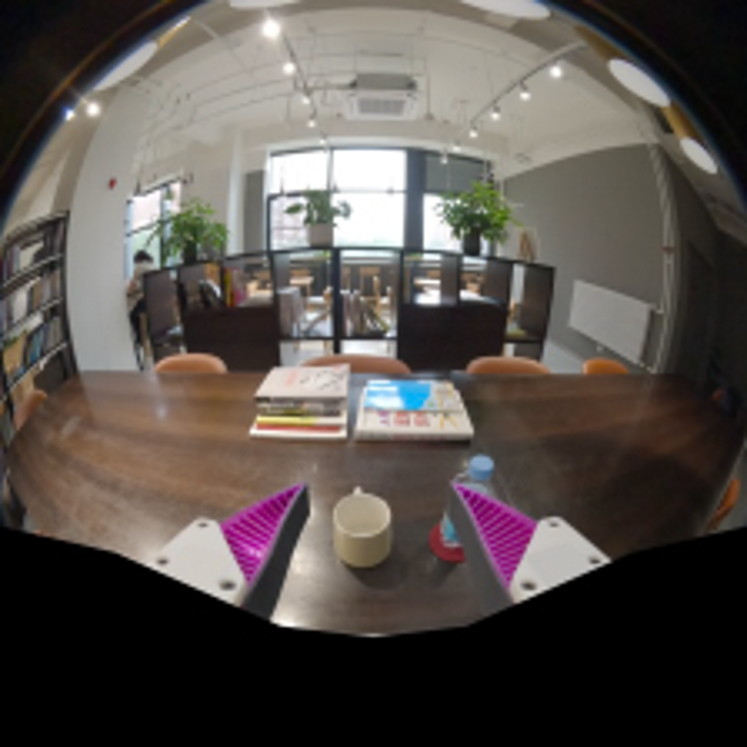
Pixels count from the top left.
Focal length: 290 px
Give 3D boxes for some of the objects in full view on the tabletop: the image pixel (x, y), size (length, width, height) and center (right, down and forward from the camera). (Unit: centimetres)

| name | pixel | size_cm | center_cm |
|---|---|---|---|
| beige mug | [361, 521] | [8.6, 8.0, 8.9] | [-1.7, 23.9, 38.7] |

